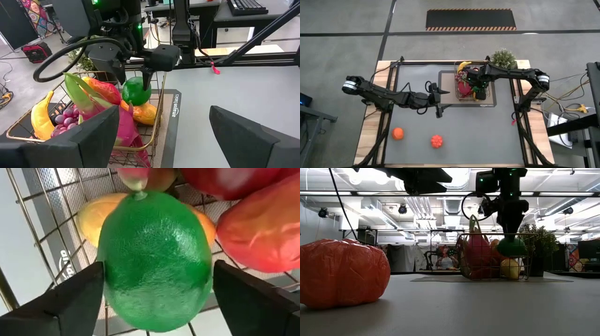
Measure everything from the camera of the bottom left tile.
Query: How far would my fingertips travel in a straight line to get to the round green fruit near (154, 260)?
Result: 0.7 in
